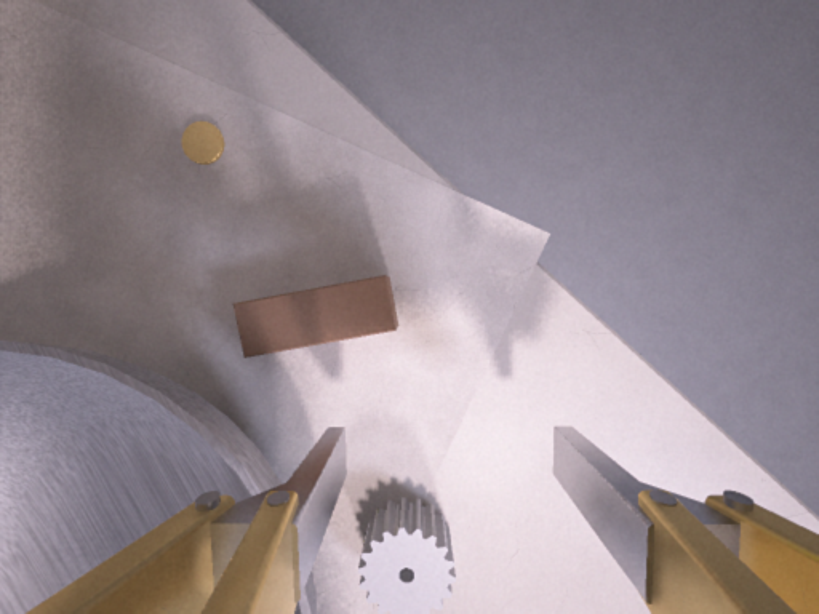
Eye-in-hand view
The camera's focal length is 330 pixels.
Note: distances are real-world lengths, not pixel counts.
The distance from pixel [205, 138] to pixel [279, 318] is 3.6 in.
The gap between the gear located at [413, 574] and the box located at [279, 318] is 3.1 in.
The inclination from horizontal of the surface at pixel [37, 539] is 7°.
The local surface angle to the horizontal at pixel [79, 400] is 35°.
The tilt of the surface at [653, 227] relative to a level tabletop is 0°.
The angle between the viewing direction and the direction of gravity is 3°.
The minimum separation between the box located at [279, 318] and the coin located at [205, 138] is 2.6 in.
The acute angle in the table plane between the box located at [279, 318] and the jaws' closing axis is 10°.
